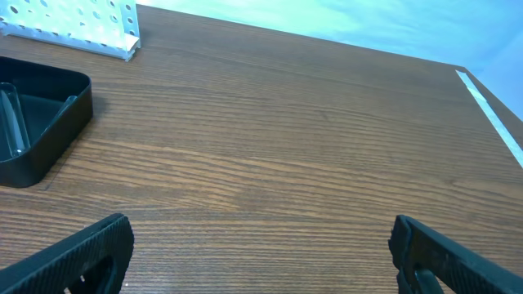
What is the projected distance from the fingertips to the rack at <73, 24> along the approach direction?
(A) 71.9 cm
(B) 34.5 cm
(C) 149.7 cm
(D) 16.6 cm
(B)
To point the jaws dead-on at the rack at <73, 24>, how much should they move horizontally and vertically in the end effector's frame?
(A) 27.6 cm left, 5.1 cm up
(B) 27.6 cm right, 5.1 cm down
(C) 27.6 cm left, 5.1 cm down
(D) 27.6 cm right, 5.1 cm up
(A)
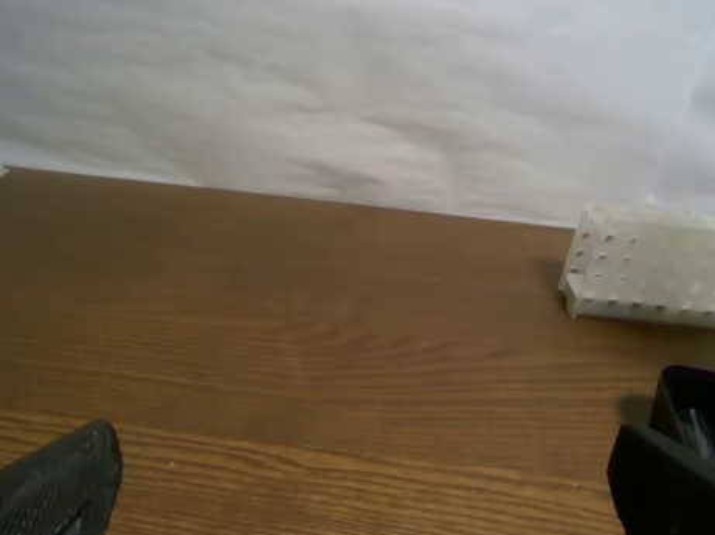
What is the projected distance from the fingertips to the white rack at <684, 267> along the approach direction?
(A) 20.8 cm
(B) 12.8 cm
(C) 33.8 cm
(C)
